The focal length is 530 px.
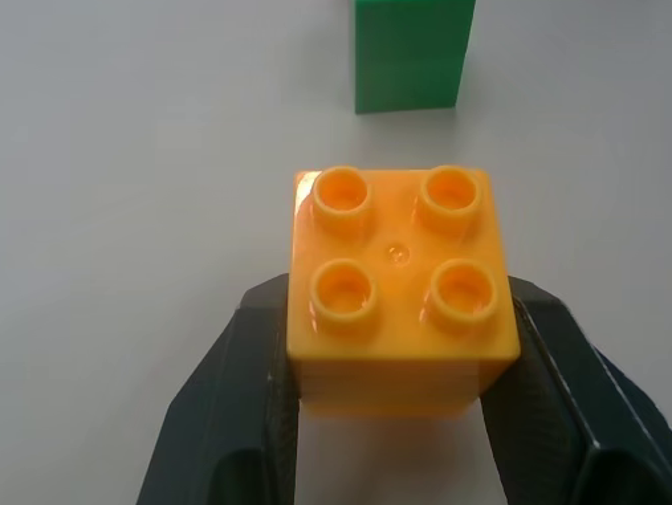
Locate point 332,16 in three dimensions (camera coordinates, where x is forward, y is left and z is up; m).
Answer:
(0.176, 0.001, 0.080)

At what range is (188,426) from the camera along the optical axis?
62 millimetres

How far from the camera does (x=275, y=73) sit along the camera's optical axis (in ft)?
0.529

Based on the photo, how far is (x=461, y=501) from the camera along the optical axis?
0.275 ft

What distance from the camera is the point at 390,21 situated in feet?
0.427

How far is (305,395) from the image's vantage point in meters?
0.084

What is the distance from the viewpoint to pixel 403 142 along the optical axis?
14.3 centimetres

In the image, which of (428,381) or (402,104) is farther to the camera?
(402,104)

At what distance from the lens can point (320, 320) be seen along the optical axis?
2.75 inches

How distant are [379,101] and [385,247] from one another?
3.24 inches

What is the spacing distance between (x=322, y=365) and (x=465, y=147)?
0.089m

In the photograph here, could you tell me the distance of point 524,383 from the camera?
0.237 feet

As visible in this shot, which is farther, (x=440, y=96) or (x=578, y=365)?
(x=440, y=96)

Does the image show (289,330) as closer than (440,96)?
Yes

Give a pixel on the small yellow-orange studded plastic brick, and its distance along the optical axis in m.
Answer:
(402, 286), 0.075 m

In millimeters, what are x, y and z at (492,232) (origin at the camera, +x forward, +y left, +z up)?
(80, -24, 3)
